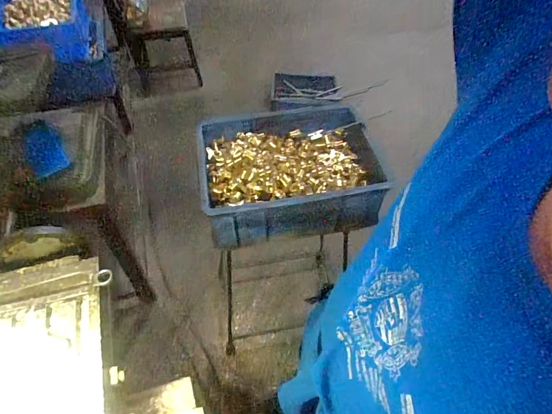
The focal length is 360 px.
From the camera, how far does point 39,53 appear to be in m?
0.909

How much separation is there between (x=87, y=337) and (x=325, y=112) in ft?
2.336

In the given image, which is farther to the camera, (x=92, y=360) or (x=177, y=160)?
(x=177, y=160)

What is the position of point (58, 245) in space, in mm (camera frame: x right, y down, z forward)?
(-417, 73, 696)

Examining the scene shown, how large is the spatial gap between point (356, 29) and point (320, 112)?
0.711 ft

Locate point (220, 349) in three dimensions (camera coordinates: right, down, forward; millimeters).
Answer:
(-202, 518, 1318)

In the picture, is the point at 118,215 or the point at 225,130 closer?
the point at 225,130

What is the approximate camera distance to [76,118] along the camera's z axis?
1.041 m

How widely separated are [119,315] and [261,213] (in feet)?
2.816

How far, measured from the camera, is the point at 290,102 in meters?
0.912

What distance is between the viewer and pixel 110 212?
41.89 inches

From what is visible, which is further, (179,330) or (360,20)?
(179,330)

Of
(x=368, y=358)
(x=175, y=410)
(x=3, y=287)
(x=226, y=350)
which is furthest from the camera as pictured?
(x=226, y=350)

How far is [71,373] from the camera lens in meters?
0.523

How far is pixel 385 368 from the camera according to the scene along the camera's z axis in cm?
29.1

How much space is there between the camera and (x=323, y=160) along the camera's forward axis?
882 millimetres

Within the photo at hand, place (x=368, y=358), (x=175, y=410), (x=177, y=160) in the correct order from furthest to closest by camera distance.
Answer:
(x=177, y=160), (x=175, y=410), (x=368, y=358)

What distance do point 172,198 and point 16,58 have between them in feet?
1.693

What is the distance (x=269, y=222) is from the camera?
80.0cm

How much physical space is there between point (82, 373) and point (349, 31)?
2.567 feet

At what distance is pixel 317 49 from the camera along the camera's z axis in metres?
0.803

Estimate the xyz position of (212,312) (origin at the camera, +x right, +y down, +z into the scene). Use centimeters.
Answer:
(-24.0, 39.9, 137.5)

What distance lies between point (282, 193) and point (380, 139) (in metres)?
0.287
